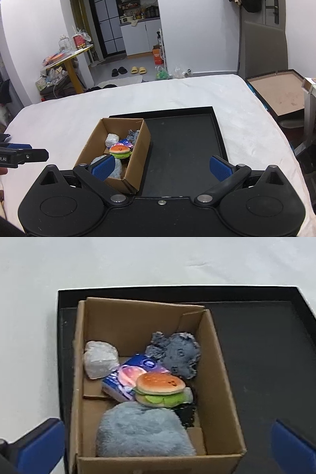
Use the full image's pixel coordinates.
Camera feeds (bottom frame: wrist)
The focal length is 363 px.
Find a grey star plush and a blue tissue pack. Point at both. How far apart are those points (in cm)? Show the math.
Grey star plush: pixel (177, 351), depth: about 44.5 cm
Blue tissue pack: pixel (124, 374), depth: about 42.5 cm
Difference across the image: about 6.8 cm
Depth difference = 44.5 - 42.5 = 2.0 cm
Distance = sqrt(difference across the image^2 + depth difference^2) = sqrt(6.8^2 + 2.0^2) = 7.1 cm
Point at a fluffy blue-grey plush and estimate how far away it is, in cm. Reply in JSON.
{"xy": [141, 433], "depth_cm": 32.3}
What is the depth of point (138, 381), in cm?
38.4
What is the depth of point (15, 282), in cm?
55.9
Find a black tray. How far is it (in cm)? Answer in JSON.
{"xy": [276, 353], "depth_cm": 54.3}
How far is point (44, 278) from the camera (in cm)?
57.7
